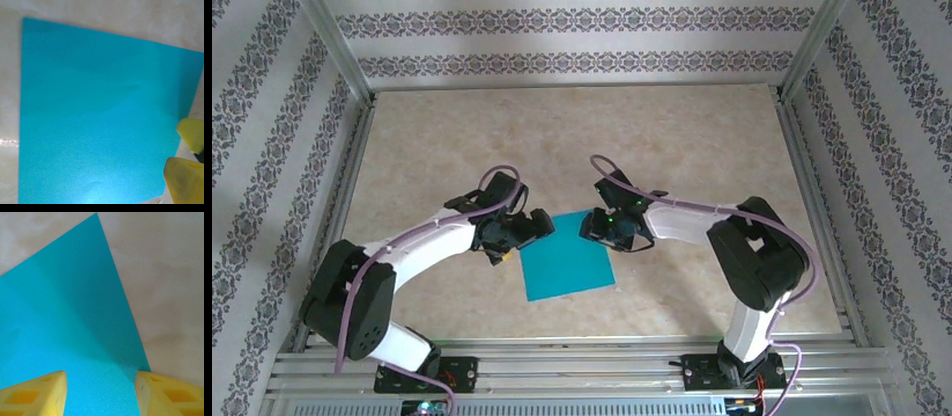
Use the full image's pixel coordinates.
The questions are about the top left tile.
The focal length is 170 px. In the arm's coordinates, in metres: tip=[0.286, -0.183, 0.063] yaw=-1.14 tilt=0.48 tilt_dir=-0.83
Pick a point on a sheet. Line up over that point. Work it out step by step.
Sheet: at (99, 119)
Where the gripper would land: (54, 128)
Gap right in the picture ≈ 0.042 m
Gap up in the picture ≈ 0.002 m
Picture right, in the arm's axes = (cos(yaw), sin(yaw)) = (cos(-1.14), sin(-1.14)) = (0.418, -0.909)
Picture up, in the arm's axes = (-sin(yaw), cos(yaw)) = (0.909, 0.418)
Move = gap right · picture right + gap up · picture up = 0.042 · (0.418, -0.909) + 0.002 · (0.909, 0.418) = (0.019, -0.037) m
New position = tip + move = (0.286, -0.183) + (0.019, -0.037) = (0.305, -0.220) m
Length of the move = √(0.019² + (-0.037)²) = 0.042 m
Lined up to begin with (within 0.02 m)? 0.042 ≥ 0.02, so no
